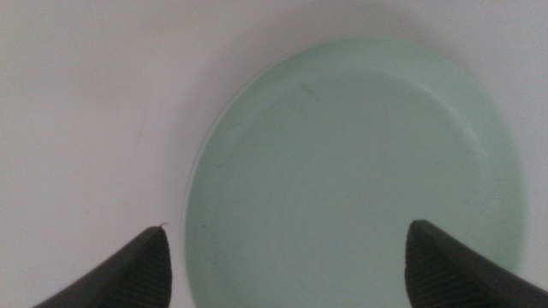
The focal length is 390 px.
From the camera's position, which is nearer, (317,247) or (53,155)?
(53,155)

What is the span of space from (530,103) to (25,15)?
11.35 inches

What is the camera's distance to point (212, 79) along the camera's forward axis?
0.637 feet

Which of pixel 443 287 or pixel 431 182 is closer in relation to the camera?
pixel 443 287

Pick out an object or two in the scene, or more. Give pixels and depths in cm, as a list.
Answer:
- mint green bowl (355, 180): 21.4 cm

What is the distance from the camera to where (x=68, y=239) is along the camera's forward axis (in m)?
0.172

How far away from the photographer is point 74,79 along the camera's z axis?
17.3 centimetres

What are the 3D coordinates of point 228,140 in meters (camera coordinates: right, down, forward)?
(-0.023, -0.007, 0.192)

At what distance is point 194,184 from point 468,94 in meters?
0.167

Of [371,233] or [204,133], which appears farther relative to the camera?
[371,233]

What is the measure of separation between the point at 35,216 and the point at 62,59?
0.069m

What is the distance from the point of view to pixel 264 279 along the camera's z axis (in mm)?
197

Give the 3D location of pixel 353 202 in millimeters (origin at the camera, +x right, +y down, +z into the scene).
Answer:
(44, 27, 214)

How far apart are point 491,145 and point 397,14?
0.326 feet

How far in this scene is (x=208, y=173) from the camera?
189 mm

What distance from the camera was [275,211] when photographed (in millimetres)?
199

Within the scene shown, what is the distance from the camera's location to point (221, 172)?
0.625 ft

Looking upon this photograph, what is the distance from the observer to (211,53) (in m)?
0.193
